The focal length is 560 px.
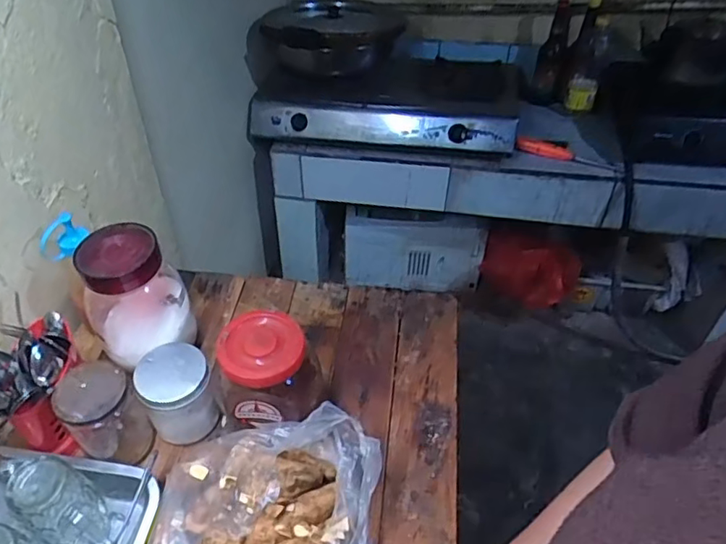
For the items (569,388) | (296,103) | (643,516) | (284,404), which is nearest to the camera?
(643,516)

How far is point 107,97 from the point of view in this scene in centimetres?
88.7

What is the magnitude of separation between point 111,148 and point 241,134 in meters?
0.658

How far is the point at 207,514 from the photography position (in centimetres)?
61.6

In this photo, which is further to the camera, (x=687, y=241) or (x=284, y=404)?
(x=687, y=241)

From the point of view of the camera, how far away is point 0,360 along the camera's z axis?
64.2 centimetres

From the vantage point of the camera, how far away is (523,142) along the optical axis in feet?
4.757

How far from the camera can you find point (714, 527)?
0.748 feet

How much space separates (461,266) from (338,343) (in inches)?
44.12

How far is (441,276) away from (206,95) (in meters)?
0.937

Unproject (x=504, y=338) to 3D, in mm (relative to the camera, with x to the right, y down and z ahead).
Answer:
(439, 210, 1788)

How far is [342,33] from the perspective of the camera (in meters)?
1.358

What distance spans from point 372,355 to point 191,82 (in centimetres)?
102.9

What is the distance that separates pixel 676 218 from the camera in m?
1.448

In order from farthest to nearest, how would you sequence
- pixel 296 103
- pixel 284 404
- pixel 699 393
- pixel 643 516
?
pixel 296 103
pixel 284 404
pixel 699 393
pixel 643 516

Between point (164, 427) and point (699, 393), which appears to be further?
point (164, 427)

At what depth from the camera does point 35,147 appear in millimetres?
726

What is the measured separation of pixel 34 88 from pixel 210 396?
1.553 feet

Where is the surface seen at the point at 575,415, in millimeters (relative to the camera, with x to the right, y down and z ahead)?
(584, 399, 1603)

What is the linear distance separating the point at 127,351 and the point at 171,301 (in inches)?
3.61

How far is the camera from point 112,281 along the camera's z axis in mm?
652

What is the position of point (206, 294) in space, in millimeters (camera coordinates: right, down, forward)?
(-257, 36, 896)
